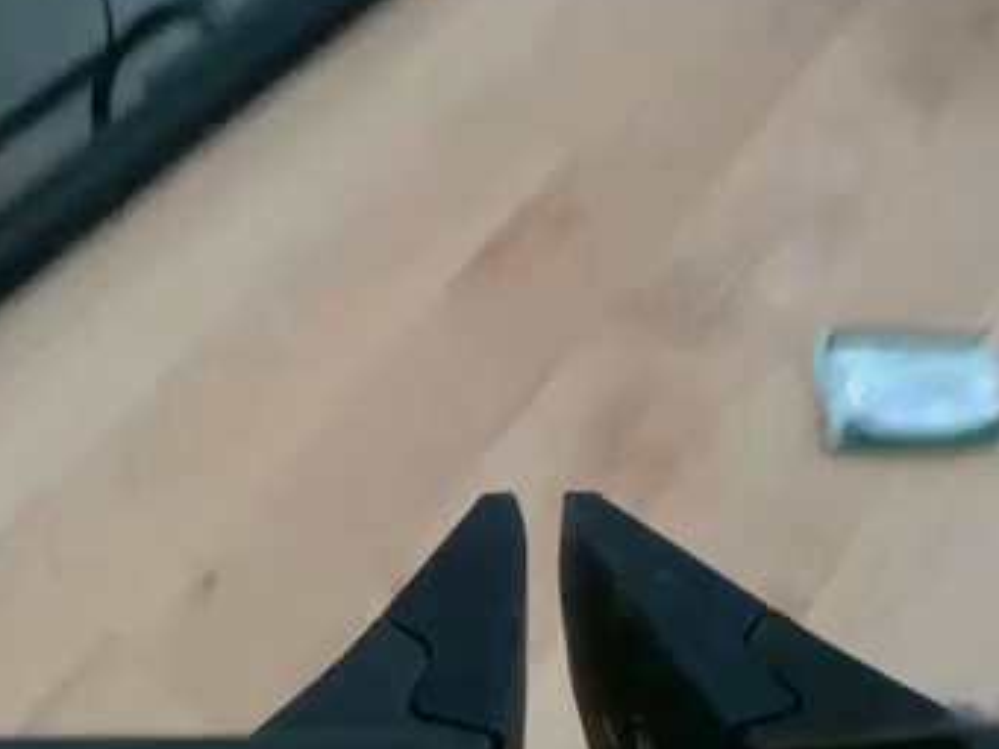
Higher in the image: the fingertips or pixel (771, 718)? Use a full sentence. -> The fingertips are higher in the image.
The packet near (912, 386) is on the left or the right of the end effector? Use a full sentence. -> Relative to the gripper, the packet near (912, 386) is on the right.
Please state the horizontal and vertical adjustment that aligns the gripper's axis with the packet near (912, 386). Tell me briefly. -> The gripper should go 5 in right and 2 in down.
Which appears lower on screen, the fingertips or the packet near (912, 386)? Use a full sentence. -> In the photo, the fingertips appear lower than the packet near (912, 386).
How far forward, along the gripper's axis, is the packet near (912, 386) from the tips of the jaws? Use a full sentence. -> The packet near (912, 386) lies ahead of the gripper tips, along the gripper axis, by 6 in.
